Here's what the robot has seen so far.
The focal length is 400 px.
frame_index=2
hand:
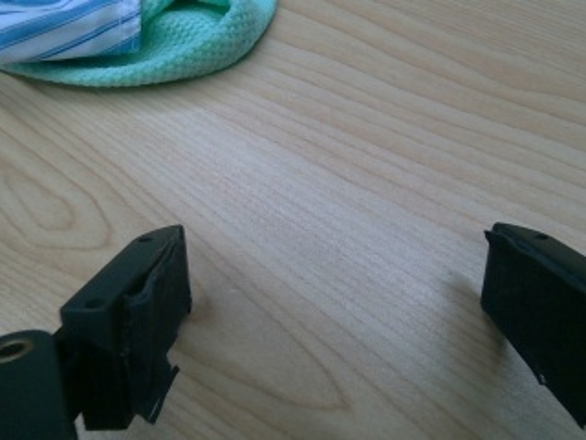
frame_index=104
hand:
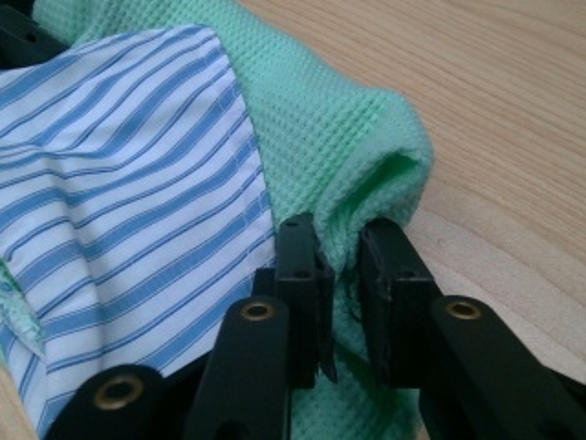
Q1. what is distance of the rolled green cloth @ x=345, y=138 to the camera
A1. About 94 millimeters.

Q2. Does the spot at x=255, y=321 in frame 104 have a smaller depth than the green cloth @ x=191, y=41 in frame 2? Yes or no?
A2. Yes.

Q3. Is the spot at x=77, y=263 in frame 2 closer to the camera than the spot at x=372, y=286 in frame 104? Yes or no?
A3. No.

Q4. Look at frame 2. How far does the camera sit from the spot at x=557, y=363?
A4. About 66 millimeters.

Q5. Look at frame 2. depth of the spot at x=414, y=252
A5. About 109 millimeters.

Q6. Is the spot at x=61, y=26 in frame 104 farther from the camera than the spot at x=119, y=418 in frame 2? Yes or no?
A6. Yes.

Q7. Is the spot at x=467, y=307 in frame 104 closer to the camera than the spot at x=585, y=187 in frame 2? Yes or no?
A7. Yes.

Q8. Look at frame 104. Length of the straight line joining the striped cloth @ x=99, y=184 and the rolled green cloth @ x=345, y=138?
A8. About 62 millimeters.

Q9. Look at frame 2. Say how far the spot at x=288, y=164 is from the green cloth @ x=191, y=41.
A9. About 62 millimeters.

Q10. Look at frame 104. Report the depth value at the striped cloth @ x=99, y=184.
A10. About 100 millimeters.

